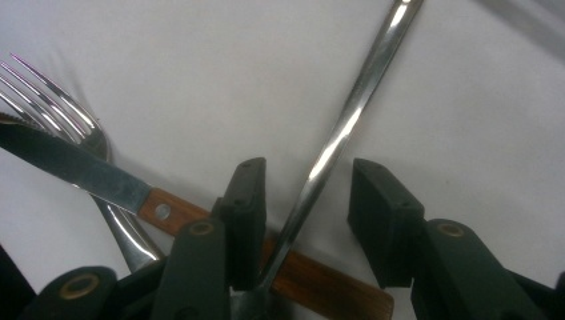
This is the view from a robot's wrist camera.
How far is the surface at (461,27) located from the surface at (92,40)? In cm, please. 15.9 cm
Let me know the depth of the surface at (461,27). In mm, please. 109 mm from the camera.
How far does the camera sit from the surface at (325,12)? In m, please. I'd estimate 0.118 m.
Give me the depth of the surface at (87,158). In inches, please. Somewhere near 4.7 in.
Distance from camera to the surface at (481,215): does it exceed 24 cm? no
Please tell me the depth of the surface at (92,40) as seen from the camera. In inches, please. Estimated at 5.3 in.
